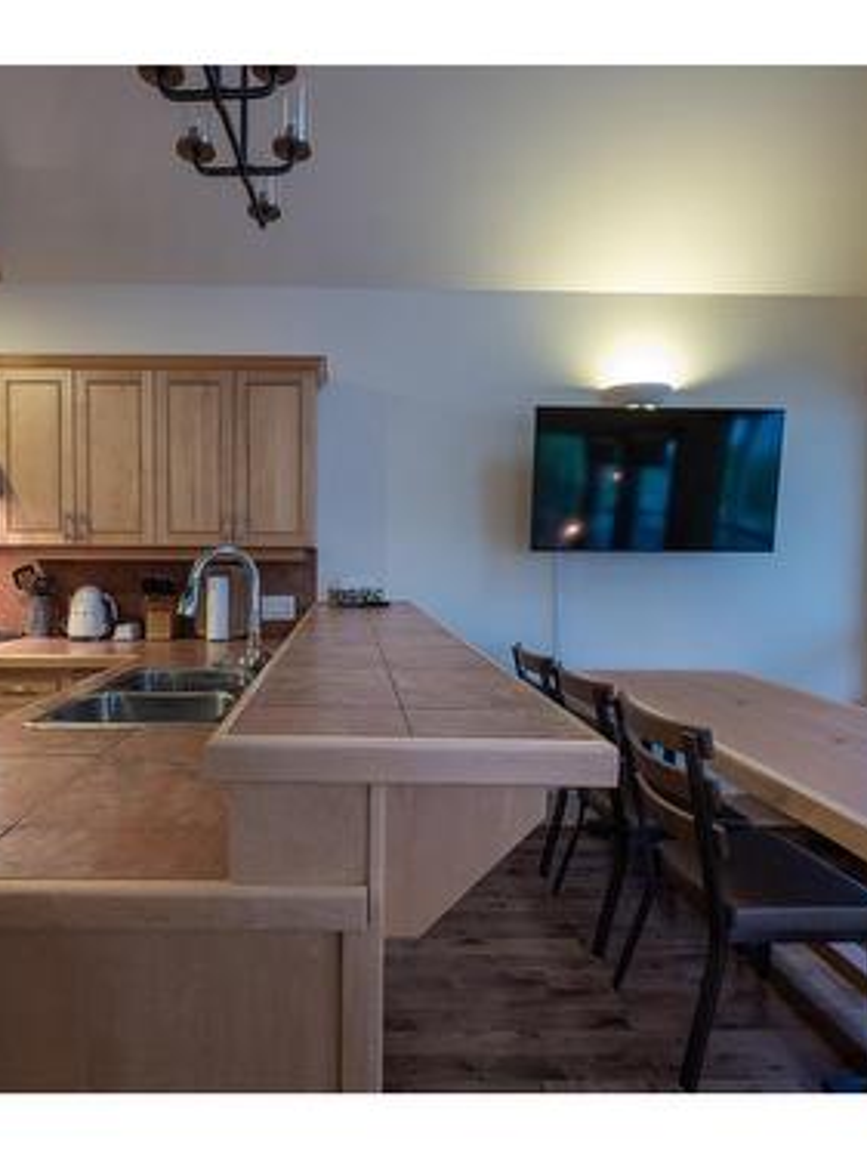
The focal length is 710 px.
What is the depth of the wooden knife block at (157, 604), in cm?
335.4
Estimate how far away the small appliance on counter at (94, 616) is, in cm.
329.9
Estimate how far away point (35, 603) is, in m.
3.414
